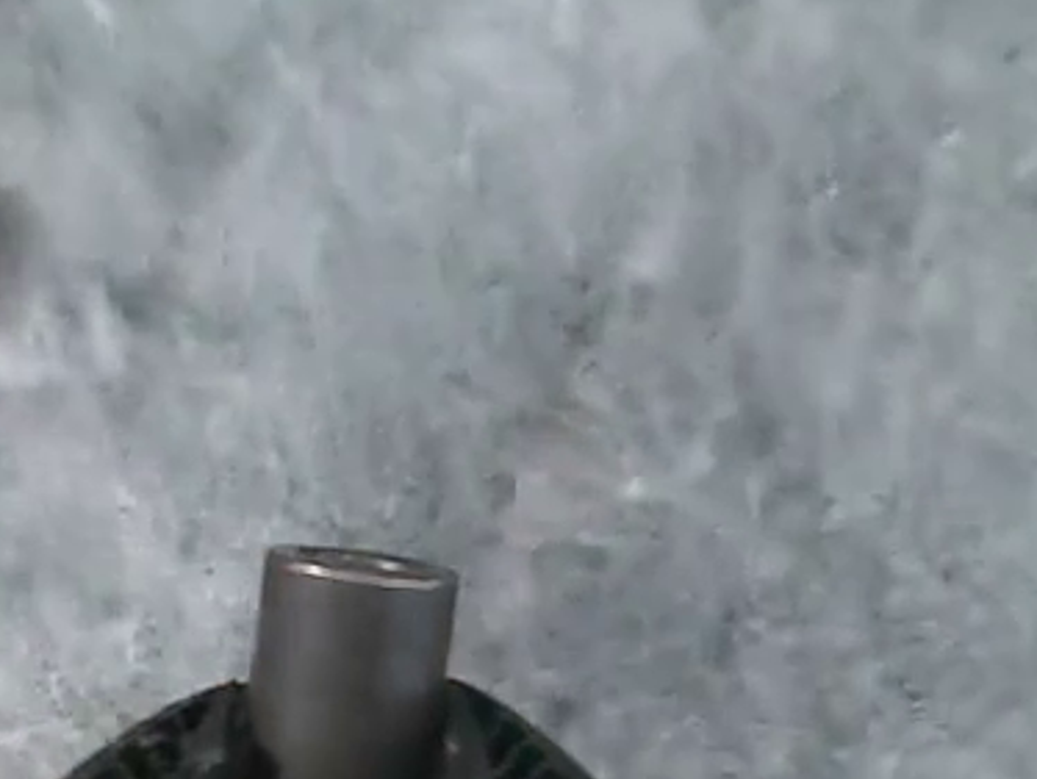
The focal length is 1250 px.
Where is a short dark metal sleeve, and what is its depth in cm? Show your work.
Pixel: (356, 625)
Opposite edges: (253, 742), (433, 759)
Span in the image = sqrt((433 - 253)^2 + (759 - 742)^2) = 181 px
Physical span: about 1.7 cm
Distance from the camera = focal length * physical span / span in the image = 1250 * 1.7 / 181 = 11.7 cm
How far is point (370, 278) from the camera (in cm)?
14.3
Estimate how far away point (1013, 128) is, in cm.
14.2
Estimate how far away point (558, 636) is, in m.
0.148
